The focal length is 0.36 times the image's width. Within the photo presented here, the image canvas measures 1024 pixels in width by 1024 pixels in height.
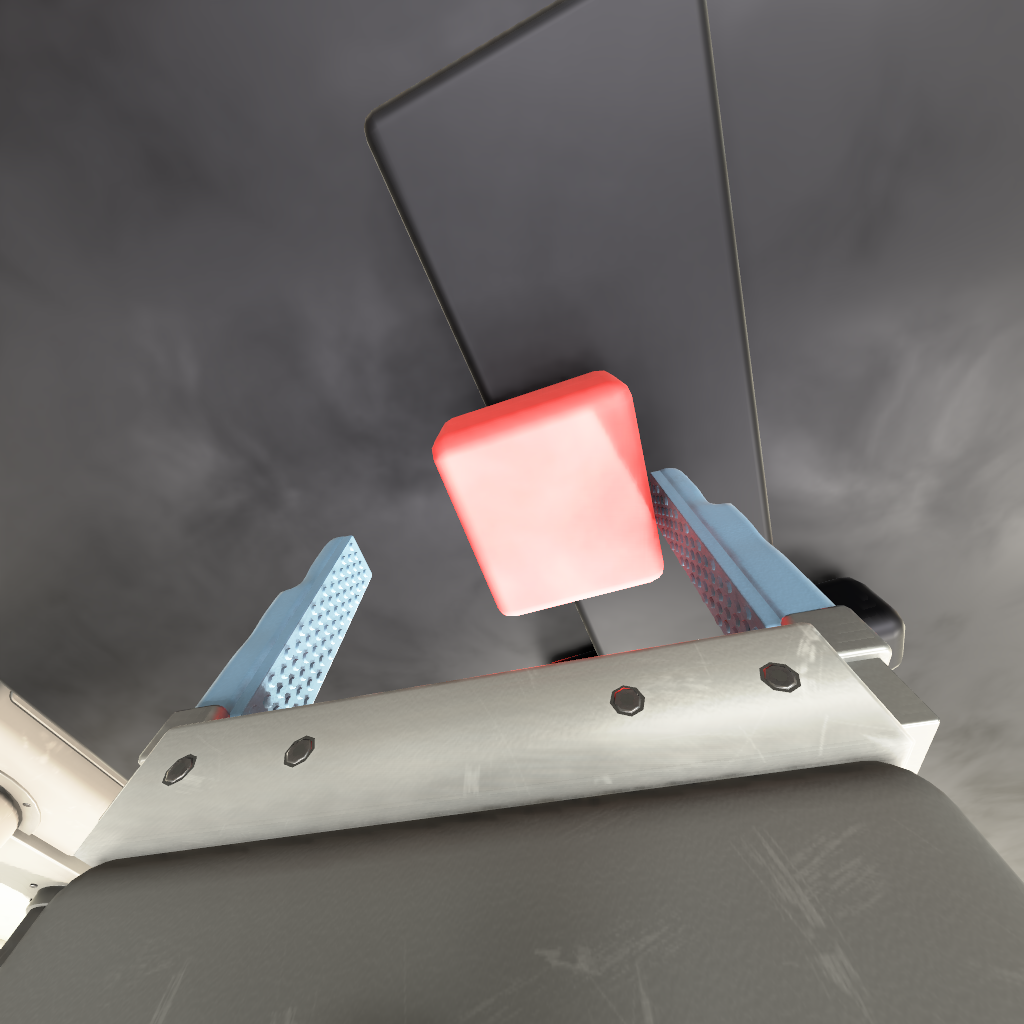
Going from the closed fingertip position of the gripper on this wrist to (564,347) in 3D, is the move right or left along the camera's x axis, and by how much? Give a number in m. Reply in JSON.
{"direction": "right", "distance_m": 0.021}

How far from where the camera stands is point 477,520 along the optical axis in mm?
126

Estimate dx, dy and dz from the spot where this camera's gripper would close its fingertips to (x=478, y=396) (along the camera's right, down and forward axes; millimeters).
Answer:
(-10, -53, 16)

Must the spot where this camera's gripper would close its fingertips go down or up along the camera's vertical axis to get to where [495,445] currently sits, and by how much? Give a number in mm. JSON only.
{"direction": "up", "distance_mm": 24}

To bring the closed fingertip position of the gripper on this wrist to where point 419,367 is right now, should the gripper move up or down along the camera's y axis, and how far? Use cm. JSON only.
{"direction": "up", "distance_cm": 6.3}

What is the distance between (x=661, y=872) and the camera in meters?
0.041

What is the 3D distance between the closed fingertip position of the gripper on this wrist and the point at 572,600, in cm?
3.7

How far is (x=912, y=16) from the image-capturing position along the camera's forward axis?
119mm

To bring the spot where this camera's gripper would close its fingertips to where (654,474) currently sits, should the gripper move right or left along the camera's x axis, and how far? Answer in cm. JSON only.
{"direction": "right", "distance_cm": 5.3}

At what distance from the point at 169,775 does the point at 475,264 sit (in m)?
0.136

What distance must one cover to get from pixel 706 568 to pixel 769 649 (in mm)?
48

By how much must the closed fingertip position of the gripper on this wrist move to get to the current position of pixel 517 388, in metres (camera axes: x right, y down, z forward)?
(0.006, -0.048, -0.014)

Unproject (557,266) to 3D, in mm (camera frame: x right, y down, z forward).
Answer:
(14, -73, 123)

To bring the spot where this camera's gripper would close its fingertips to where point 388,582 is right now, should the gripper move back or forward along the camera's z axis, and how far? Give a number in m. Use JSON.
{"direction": "forward", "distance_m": 0.063}

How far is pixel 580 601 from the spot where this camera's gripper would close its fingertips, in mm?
60

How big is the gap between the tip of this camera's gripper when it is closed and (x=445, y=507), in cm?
5.1

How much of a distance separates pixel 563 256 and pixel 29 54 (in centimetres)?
16.7

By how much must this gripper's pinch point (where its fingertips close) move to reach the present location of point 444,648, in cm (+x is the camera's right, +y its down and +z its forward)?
(-3.6, 7.5, 8.8)

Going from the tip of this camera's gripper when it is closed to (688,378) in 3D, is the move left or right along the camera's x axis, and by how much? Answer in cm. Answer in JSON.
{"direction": "right", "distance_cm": 6.4}

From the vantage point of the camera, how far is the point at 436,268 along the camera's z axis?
0.123m
